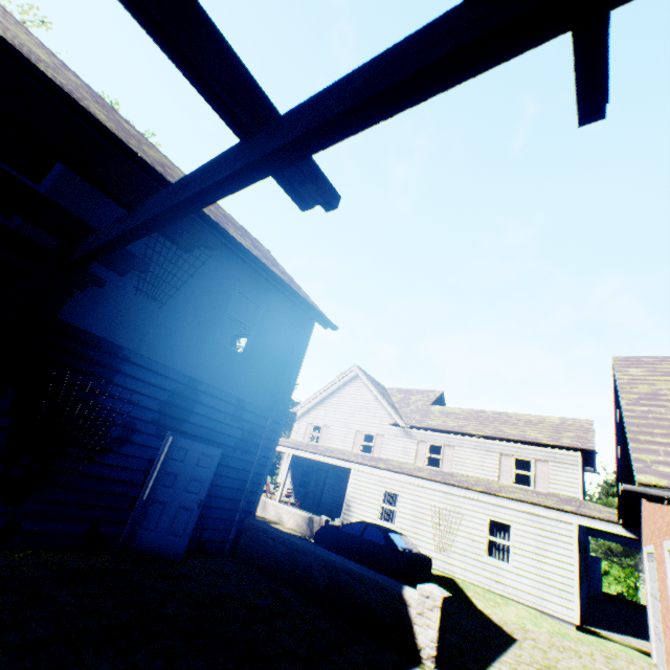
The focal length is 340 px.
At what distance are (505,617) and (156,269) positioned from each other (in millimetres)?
15498

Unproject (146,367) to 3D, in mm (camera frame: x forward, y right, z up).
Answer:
(6871, -3876, -676)

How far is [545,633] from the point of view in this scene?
1075 cm

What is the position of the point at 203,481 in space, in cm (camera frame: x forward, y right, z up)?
(721, -283, -315)

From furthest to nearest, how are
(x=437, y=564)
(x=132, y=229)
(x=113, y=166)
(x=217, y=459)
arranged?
(x=437, y=564)
(x=217, y=459)
(x=113, y=166)
(x=132, y=229)

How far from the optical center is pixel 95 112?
680 centimetres

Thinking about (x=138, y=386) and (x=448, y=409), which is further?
(x=448, y=409)

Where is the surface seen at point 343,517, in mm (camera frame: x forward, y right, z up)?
(17703, 470, -9654)

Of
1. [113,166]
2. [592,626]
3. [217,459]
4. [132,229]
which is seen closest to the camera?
[132,229]

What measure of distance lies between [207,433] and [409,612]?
17.7 feet

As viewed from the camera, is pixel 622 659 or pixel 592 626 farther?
pixel 592 626

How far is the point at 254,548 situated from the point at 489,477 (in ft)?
51.7

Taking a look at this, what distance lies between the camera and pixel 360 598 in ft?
20.7

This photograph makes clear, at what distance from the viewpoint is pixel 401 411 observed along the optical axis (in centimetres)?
2550

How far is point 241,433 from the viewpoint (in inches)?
340

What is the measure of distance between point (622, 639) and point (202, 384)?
15629 millimetres

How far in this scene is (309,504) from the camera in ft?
81.7

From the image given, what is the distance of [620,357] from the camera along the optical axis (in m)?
10.0

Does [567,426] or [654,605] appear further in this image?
[567,426]

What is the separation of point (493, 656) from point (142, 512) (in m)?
8.54

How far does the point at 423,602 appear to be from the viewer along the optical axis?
5.70m

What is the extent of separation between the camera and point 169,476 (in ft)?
23.1

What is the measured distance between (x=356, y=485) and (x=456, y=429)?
25.0ft
